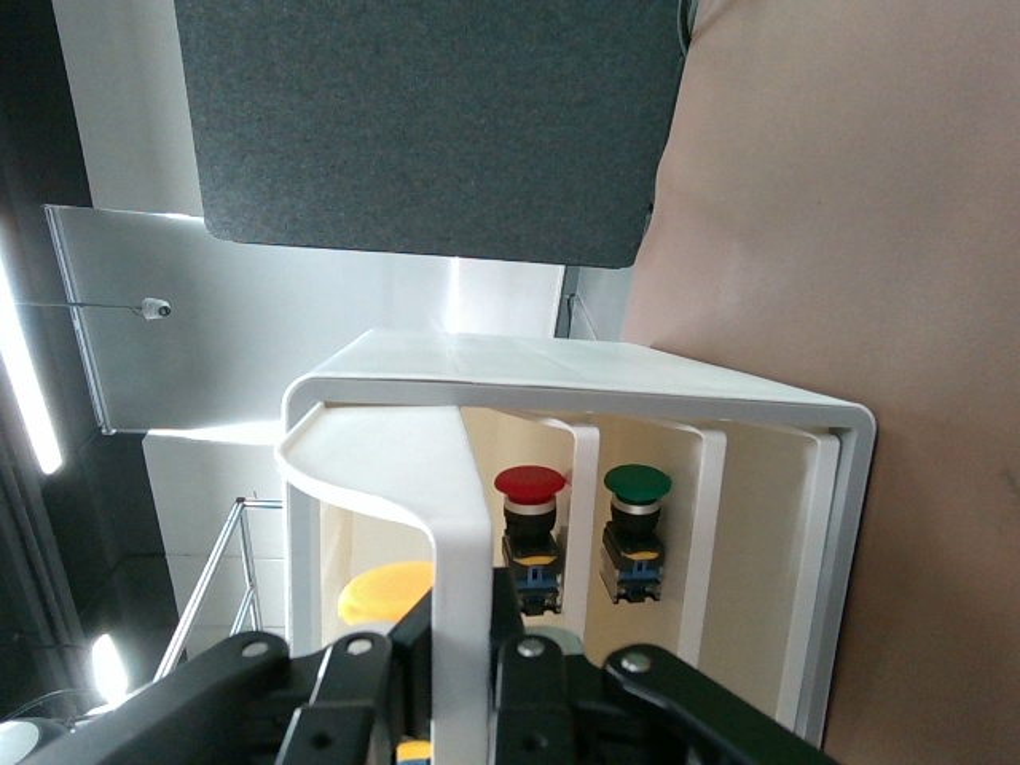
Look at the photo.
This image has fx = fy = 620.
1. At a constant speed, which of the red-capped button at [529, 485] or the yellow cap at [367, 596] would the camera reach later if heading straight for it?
The red-capped button
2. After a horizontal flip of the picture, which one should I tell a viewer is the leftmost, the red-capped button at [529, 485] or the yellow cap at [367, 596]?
The red-capped button
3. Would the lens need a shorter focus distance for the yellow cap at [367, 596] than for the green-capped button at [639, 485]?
Yes
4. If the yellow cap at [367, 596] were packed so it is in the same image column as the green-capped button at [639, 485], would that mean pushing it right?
Yes
